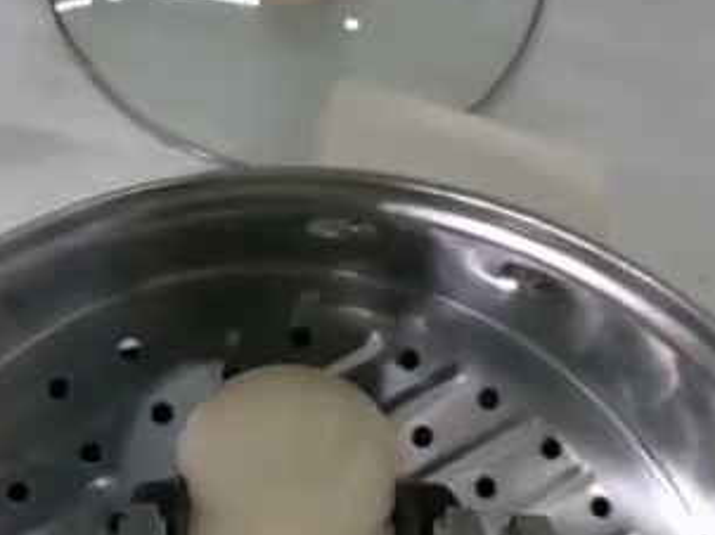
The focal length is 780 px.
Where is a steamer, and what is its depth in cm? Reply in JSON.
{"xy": [671, 441], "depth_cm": 20.5}
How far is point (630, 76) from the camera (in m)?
0.421
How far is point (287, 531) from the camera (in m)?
0.209
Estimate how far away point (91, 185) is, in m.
0.411
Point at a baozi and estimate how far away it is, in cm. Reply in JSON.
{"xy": [292, 469], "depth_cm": 21.7}
